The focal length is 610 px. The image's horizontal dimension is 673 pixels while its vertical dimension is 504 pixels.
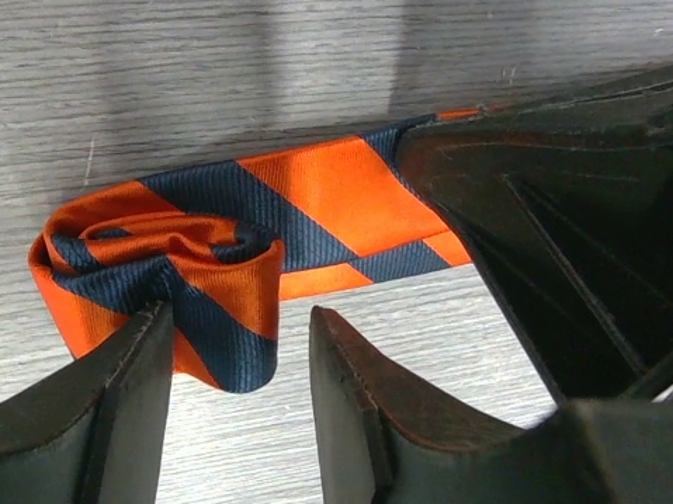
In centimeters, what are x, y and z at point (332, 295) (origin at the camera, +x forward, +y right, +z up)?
(18.9, -0.2, -1.3)

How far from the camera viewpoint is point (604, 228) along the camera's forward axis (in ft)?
0.38

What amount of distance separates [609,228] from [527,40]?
0.235 ft

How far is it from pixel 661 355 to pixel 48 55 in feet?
0.43

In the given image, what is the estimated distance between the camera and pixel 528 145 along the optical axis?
0.12 metres

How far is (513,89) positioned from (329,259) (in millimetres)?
67

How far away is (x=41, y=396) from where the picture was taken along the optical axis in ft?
0.27

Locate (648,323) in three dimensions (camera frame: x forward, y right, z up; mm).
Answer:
(113, 53, -12)

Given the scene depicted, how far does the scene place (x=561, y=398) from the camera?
129 millimetres

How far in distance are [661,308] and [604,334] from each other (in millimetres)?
11

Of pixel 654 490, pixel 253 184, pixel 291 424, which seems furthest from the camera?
pixel 291 424

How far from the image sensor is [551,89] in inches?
6.91

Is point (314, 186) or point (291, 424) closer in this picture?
point (314, 186)

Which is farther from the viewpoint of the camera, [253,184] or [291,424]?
[291,424]

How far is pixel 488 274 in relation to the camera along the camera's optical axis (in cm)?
14.2

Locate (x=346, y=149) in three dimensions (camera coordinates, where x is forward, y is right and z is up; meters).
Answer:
(0.155, 0.002, 0.026)

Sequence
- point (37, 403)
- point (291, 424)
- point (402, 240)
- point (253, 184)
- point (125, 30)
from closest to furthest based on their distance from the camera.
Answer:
point (37, 403) < point (125, 30) < point (253, 184) < point (402, 240) < point (291, 424)

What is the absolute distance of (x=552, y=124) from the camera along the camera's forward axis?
11.7 cm

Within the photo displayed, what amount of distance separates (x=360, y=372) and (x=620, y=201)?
52 mm

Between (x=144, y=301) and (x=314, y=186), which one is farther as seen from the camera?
(x=314, y=186)

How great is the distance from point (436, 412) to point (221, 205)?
85 millimetres

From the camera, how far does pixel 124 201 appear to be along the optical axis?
0.14 metres

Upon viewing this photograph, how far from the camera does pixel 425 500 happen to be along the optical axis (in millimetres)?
58
